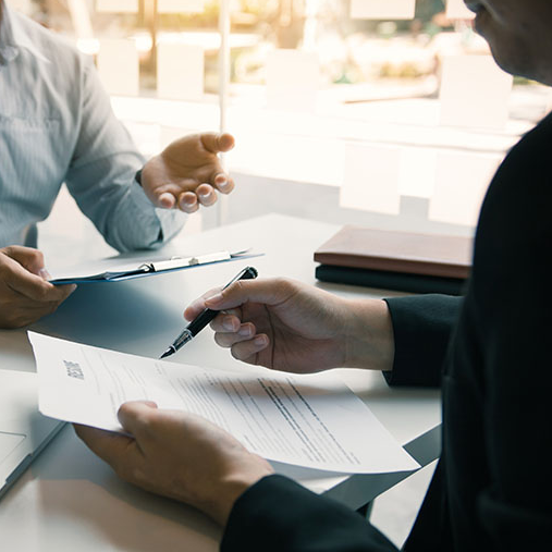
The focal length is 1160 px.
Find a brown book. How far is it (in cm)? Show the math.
Location: (399, 252)
Opposite edges: (319, 247), (471, 257)
Size in pixels = sqrt((471 - 319)**2 + (257 - 247)**2) = 152 px
Real size ~ 15.9 cm
Depth = focal length * real size / size in pixels = 1160 * 15.9 / 152 = 121.3 cm
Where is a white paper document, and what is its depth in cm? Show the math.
Location: (224, 404)
Opposite edges: (38, 365), (417, 466)
Size in pixels = sqrt((417 - 38)**2 + (466 - 365)**2) = 392 px
Real size ~ 29.8 cm
Depth = focal length * real size / size in pixels = 1160 * 29.8 / 392 = 88.2 cm
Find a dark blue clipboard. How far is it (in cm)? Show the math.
Location: (158, 267)
Opposite edges: (53, 284), (262, 254)
Size in pixels = sqrt((262 - 53)**2 + (284 - 254)**2) = 211 px
Real size ~ 19.6 cm
Depth = focal length * real size / size in pixels = 1160 * 19.6 / 211 = 107.8 cm
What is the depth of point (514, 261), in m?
0.69
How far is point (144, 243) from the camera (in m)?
1.36
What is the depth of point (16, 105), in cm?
139.5
